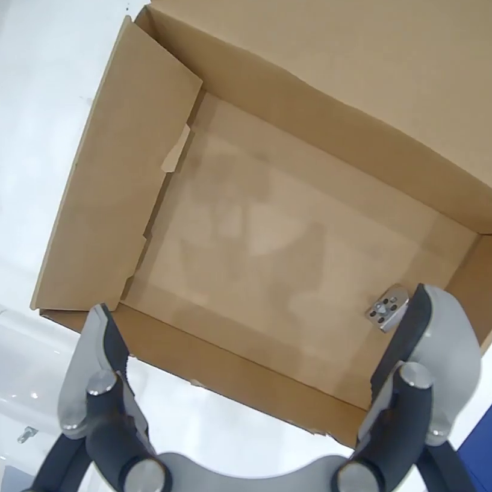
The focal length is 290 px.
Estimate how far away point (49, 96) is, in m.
0.233
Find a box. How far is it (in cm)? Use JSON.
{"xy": [285, 152], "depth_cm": 24.2}
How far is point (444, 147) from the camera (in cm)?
17.9
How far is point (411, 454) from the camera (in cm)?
6.6
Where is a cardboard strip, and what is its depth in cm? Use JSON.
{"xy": [146, 96], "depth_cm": 18.6}
